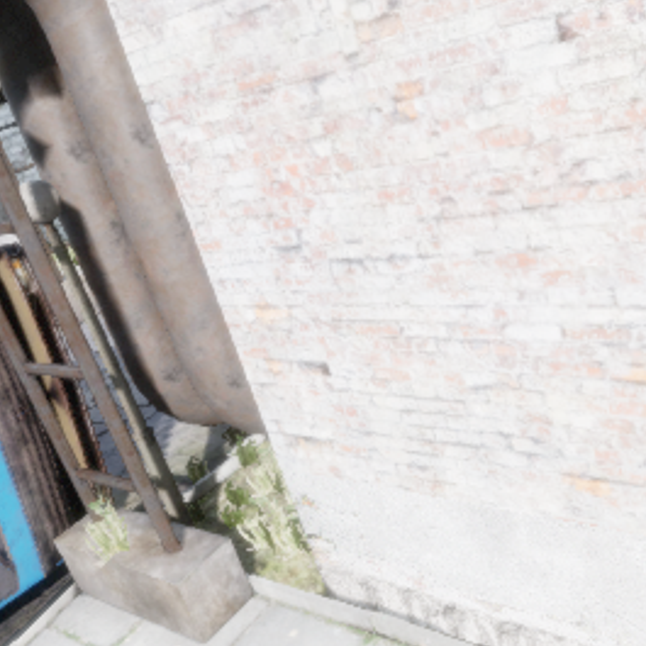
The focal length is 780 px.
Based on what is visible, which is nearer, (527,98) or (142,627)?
(527,98)

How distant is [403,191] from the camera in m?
3.81

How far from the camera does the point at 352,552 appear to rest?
5452mm

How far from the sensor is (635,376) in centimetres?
346

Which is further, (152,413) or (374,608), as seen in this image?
(152,413)

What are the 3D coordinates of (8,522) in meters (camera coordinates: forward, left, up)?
(6.63, 2.68, -1.73)

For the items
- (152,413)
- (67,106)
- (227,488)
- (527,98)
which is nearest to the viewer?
(527,98)

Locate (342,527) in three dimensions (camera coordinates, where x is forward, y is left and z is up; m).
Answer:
(5.39, -0.14, -1.46)

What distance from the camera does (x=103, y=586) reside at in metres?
6.56

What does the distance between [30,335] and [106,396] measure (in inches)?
89.0

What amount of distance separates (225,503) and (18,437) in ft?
6.75

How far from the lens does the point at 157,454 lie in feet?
21.6

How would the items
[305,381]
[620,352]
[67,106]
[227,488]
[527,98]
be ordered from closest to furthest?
[527,98] → [620,352] → [305,381] → [67,106] → [227,488]

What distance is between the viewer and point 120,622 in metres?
6.39

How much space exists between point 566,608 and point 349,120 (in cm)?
296

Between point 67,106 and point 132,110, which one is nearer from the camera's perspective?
point 132,110

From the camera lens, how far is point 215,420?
7314 millimetres

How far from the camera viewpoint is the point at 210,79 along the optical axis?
4.29m

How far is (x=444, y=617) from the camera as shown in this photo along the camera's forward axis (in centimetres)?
512

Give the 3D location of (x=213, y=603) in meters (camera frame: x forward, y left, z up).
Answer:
(5.87, 0.84, -2.17)

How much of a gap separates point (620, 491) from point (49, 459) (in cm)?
527

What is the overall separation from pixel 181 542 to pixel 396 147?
150 inches

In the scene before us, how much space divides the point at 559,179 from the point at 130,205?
3.45 metres
